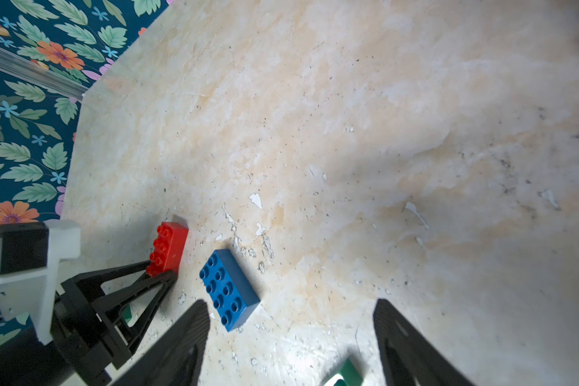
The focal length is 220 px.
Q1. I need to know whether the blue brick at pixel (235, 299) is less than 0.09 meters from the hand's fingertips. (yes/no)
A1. no

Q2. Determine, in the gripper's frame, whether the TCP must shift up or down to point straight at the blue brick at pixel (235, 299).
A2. down

